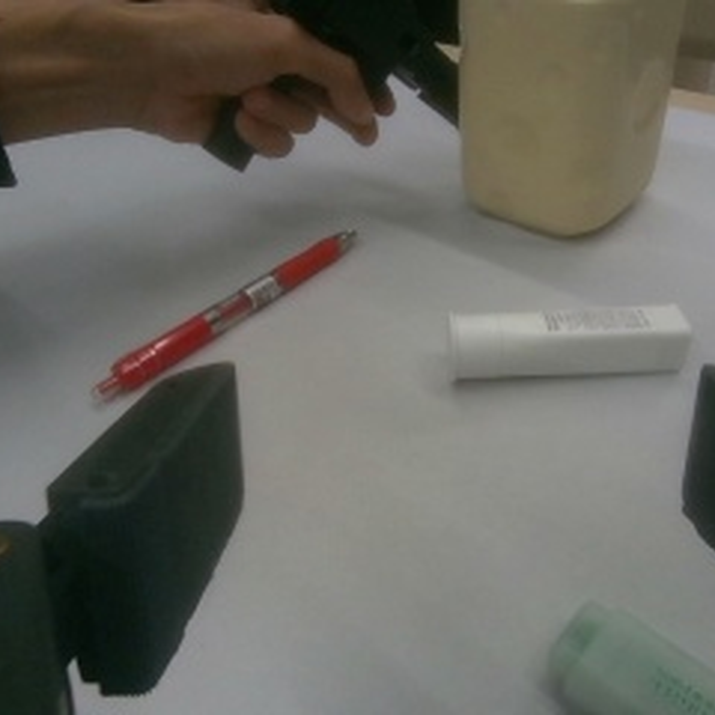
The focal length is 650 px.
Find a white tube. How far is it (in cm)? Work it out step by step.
Position in the image: (582, 341)
Endpoints: (450, 346), (689, 337)
Size in pixels = √((689 − 450)² + (346 − 337)²) = 239 px
Actual size ≈ 8.8 cm
Depth = focal length × actual size ÷ size in pixels = 650 × 8.8 ÷ 239 = 23.9 cm
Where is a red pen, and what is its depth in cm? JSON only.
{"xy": [165, 350], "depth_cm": 26.7}
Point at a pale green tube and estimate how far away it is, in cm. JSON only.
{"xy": [621, 674], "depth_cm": 14.9}
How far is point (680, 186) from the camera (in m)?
0.36
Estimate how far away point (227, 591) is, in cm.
18.9
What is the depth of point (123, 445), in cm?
7.3
